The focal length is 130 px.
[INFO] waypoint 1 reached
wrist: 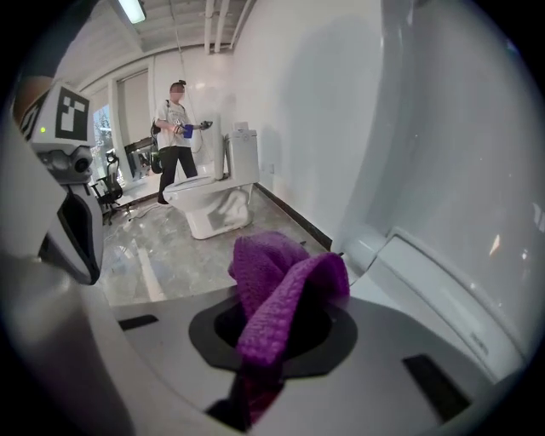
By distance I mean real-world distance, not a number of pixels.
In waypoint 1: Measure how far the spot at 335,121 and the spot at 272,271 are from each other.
686 millimetres
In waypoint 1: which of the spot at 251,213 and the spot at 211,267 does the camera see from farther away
the spot at 251,213
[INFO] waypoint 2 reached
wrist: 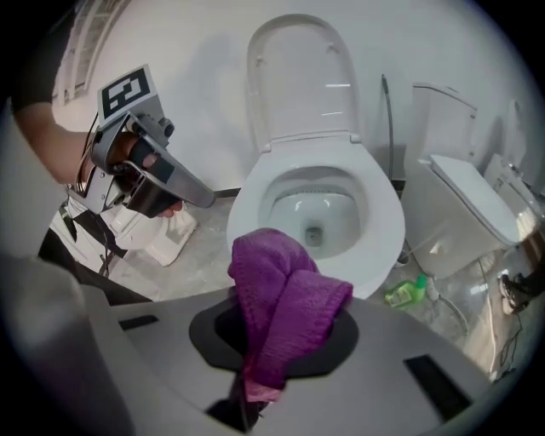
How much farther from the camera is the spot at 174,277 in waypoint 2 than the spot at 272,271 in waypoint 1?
640 millimetres
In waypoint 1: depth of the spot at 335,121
479 millimetres
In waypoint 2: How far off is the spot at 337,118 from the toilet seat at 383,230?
459 millimetres
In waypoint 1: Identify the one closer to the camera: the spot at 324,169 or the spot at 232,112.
the spot at 324,169
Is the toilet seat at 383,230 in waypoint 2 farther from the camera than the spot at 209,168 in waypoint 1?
no
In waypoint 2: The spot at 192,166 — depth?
1114 millimetres
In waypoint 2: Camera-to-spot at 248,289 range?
74 millimetres
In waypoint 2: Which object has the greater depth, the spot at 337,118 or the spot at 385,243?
the spot at 337,118
